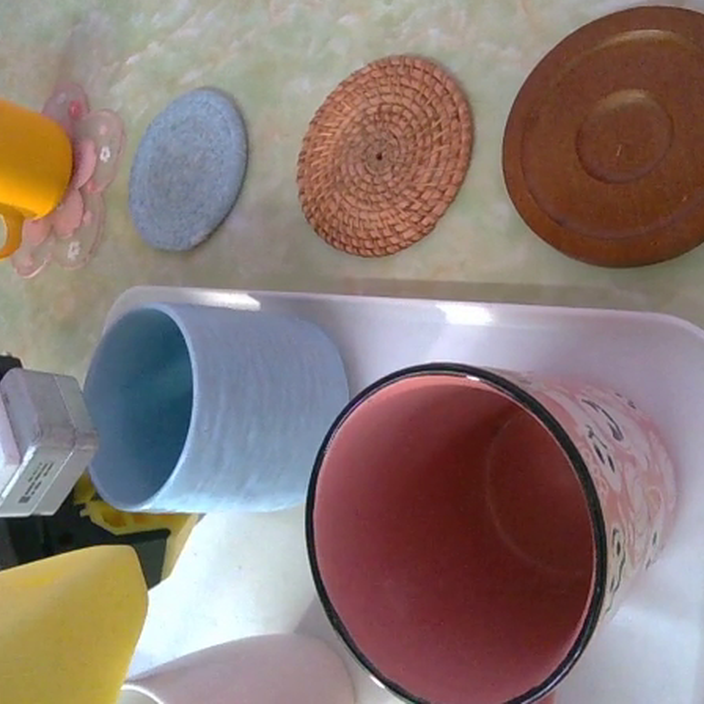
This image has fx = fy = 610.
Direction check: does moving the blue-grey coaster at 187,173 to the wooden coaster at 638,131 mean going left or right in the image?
right
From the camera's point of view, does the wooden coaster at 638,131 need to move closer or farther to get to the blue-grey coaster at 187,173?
farther
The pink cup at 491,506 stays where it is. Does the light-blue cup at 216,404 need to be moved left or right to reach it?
right
